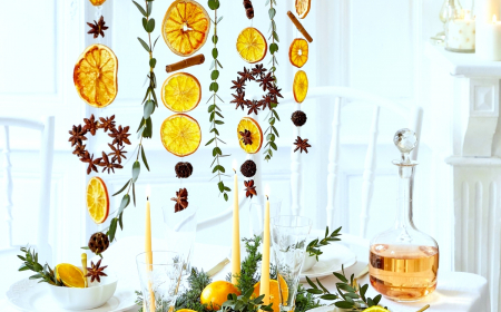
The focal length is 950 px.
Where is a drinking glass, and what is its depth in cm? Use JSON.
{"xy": [182, 236], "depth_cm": 146.3}
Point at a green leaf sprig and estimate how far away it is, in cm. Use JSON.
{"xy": [38, 267], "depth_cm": 158.0}
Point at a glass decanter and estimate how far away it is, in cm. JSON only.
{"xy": [404, 241], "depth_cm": 175.4}
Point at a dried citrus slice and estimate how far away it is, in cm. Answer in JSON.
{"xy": [97, 76], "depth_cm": 108.1}
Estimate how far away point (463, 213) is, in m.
2.581
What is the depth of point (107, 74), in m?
1.082
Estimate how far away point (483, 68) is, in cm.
241.3
